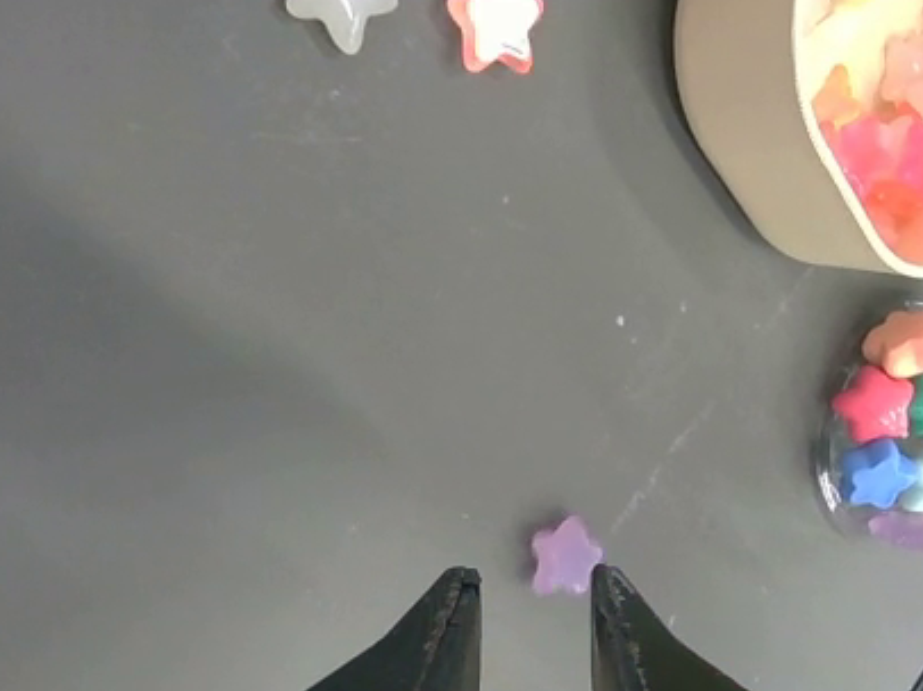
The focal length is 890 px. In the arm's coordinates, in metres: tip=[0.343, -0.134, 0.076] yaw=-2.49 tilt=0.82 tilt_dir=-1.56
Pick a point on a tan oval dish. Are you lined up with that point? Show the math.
Tan oval dish: pixel (735, 32)
Spot straight below the gripper: (386, 504)
Offset right in the image ≈ 0.073 m
Offset up in the image ≈ 0.100 m
Image right, in the arm's axes = (cos(yaw), sin(yaw)) = (cos(-2.49), sin(-2.49)) = (-0.795, -0.606)
Image up, in the arm's axes = (-sin(yaw), cos(yaw)) = (0.606, -0.795)
Move = offset right × image right + offset up × image up = 0.073 × (-0.795, -0.606) + 0.100 × (0.606, -0.795) = (0.003, -0.124) m
New position = tip + move = (0.343, -0.134) + (0.003, -0.124) = (0.346, -0.258) m
Distance to move = √(0.003² + (-0.124)²) = 0.124 m
Lined up (within 0.02 m)? 0.124 ≥ 0.02, so no
